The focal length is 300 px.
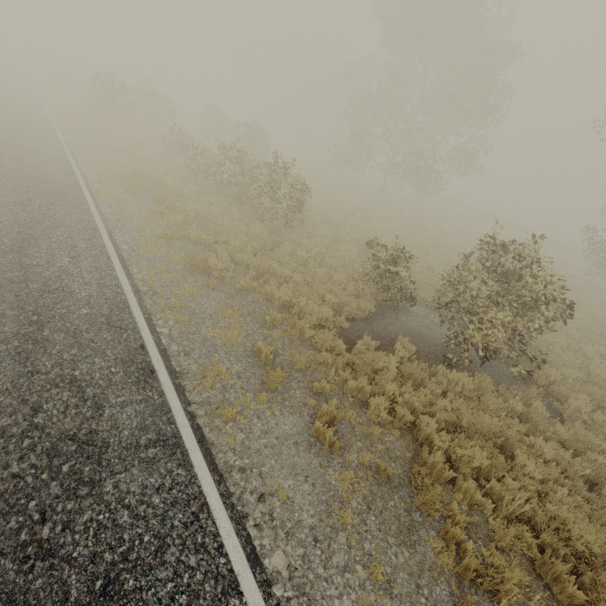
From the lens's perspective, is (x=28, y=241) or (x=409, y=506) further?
(x=28, y=241)

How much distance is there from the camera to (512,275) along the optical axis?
834 centimetres

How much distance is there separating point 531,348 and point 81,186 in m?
17.7

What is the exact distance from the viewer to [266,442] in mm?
5055

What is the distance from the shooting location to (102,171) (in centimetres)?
1439

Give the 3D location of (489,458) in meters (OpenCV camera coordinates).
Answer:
(3.52, 2.94, 5.73)

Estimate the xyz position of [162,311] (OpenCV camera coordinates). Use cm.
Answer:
(-330, 21, 710)

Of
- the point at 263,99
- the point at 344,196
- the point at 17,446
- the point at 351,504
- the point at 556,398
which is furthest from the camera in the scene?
the point at 263,99

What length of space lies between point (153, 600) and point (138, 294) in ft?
19.3

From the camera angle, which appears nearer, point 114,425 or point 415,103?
point 114,425

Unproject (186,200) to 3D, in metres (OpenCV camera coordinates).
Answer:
(-5.35, -4.70, 13.86)

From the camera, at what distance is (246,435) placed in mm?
5070

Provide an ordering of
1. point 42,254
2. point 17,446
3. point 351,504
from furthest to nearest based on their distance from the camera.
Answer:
1. point 42,254
2. point 351,504
3. point 17,446

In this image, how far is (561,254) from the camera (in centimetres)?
3095

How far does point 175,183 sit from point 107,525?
15442 mm

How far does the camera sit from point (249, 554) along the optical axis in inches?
144

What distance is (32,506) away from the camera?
3.38 metres

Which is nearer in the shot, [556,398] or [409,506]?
[409,506]

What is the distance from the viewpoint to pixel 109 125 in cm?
2222

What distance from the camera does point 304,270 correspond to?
11062 mm
